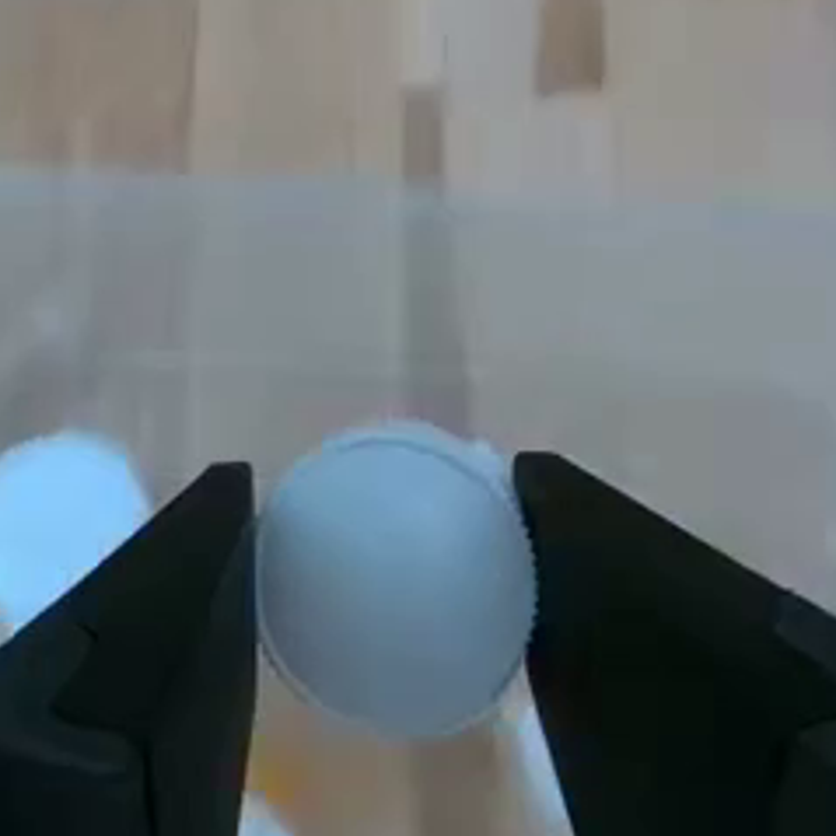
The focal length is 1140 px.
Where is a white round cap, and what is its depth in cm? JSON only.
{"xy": [393, 543], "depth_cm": 9.8}
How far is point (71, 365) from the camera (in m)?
0.229
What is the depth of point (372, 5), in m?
0.247
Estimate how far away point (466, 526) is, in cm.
9.8
